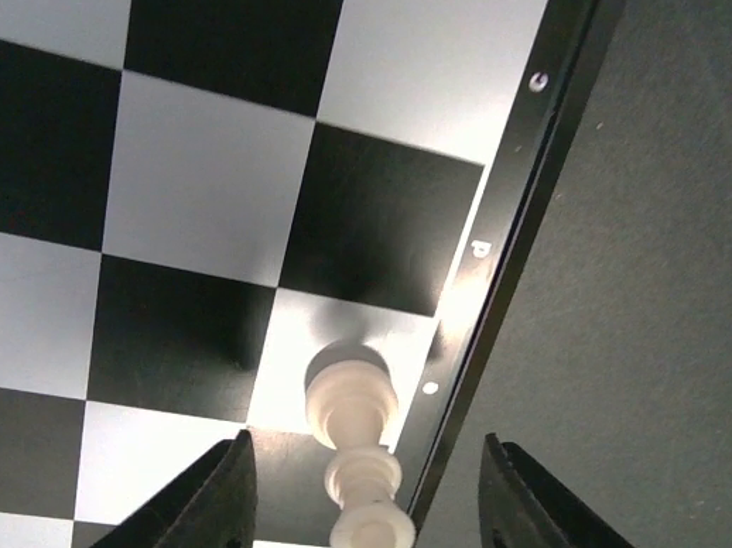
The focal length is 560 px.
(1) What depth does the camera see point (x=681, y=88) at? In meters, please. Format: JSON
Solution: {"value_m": 0.115}
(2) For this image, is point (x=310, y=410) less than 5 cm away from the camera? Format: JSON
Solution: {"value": false}
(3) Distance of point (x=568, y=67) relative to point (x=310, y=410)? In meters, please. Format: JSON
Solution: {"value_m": 0.079}
